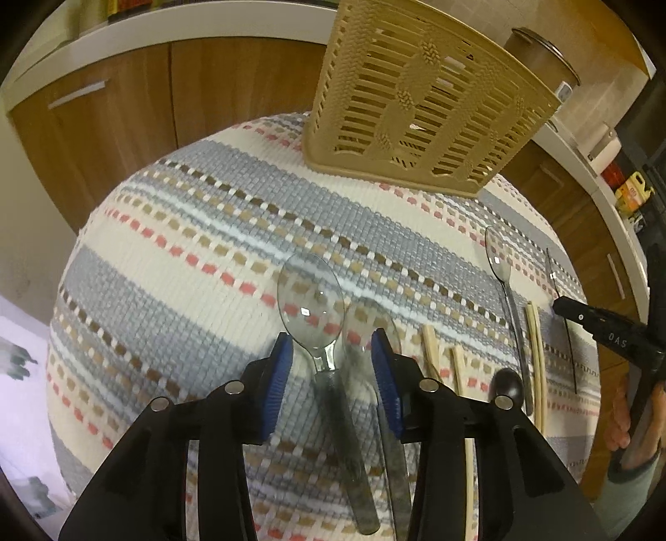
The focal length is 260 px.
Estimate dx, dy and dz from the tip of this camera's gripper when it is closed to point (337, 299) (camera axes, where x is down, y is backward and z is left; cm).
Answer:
(-2.1, -1.7, -0.3)

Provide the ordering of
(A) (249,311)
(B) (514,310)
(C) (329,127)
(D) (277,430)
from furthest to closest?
(B) (514,310)
(C) (329,127)
(A) (249,311)
(D) (277,430)

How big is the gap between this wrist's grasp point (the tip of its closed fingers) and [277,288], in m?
0.04

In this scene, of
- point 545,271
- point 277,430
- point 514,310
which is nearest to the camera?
point 277,430

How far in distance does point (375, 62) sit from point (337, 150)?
0.245ft

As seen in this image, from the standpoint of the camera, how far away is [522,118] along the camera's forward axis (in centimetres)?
13.0

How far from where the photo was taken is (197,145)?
6.64 inches

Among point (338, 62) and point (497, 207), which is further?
point (497, 207)

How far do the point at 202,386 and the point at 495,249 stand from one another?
0.25 meters

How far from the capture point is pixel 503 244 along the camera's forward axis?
0.699ft

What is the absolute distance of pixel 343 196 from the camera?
182mm

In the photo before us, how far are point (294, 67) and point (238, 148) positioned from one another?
0.585ft

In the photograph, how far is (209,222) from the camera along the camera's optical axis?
0.483ft

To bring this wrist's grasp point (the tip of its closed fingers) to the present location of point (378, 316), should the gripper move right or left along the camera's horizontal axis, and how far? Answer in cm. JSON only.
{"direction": "right", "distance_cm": 2.7}

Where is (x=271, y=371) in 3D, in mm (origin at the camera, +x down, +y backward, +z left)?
(33, -82, 21)

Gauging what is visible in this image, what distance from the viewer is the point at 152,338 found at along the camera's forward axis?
111 mm

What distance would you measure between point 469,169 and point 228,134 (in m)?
0.21

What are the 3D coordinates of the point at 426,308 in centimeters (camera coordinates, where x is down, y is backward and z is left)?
(2.2, -16.0, -6.1)

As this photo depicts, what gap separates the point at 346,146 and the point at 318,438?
18.7cm

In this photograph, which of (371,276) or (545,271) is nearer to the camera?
(371,276)

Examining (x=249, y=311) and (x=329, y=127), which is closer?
(x=249, y=311)

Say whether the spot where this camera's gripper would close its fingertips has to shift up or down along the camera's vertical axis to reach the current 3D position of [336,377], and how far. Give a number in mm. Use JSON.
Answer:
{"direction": "down", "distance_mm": 19}

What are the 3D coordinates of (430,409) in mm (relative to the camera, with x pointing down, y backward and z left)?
(41, -66, -30)

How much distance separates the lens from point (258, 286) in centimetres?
13.9

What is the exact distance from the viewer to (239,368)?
118mm

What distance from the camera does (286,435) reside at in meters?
0.11
